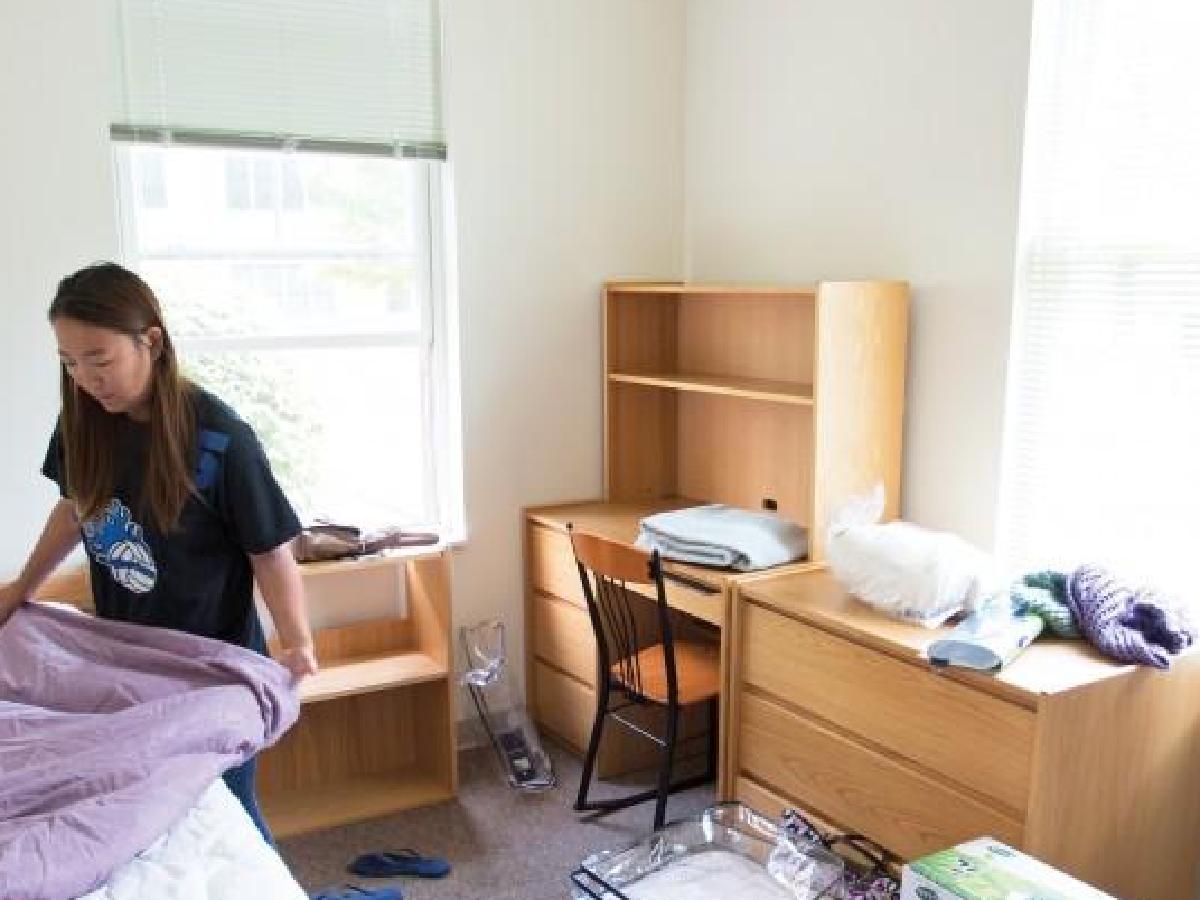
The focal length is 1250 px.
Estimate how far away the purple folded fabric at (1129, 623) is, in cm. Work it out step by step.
Edges: (1063, 582), (1193, 645)
Real span ≈ 28.9 cm
Apparent span = √((1193 - 1063)² + (645 - 582)²) = 144 px
Distance from the camera = focal length × real span / apparent span = 1250 × 28.9 / 144 = 250.9 cm
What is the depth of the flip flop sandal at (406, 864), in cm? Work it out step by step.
Edges: (349, 865), (451, 866)
Real span ≈ 25.7 cm
Apparent span = √((451 - 349)² + (866 - 865)²) = 102 px
Distance from the camera = focal length × real span / apparent span = 1250 × 25.7 / 102 = 315.0 cm
